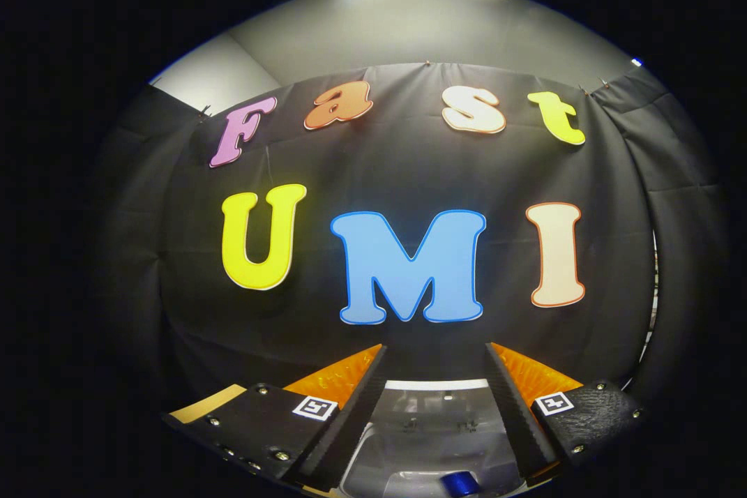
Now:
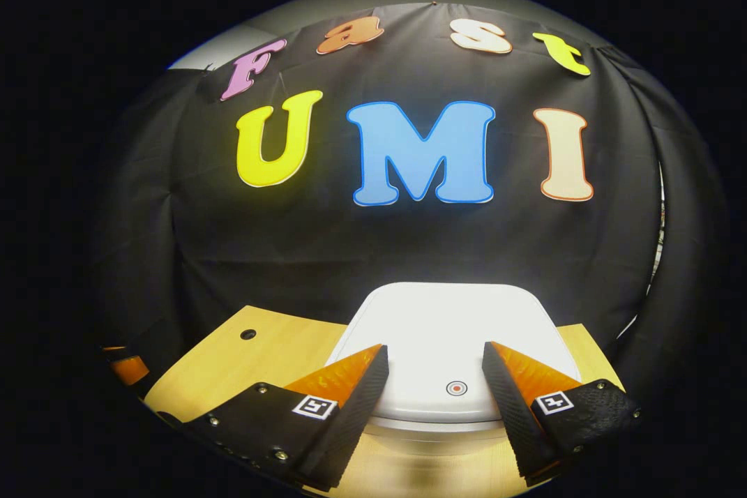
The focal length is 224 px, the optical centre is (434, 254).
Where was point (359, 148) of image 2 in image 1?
[344, 265]
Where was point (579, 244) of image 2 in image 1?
[570, 342]
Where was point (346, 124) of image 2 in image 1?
[331, 235]
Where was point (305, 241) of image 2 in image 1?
[294, 345]
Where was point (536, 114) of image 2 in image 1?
[529, 213]
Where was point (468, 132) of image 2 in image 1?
[457, 248]
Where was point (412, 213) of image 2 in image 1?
[400, 330]
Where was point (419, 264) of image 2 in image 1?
[408, 377]
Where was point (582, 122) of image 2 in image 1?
[576, 212]
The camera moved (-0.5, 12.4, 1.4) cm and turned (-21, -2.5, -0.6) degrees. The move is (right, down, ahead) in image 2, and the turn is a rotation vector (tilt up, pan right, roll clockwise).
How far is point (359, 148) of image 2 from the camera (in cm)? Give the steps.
Match in image 1: (344, 265)
Lens distortion: too large to triangulate
Depth ≈ 45.4 cm
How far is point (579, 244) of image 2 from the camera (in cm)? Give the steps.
Match in image 1: (570, 342)
Lens distortion: too large to triangulate
Depth ≈ 54.6 cm
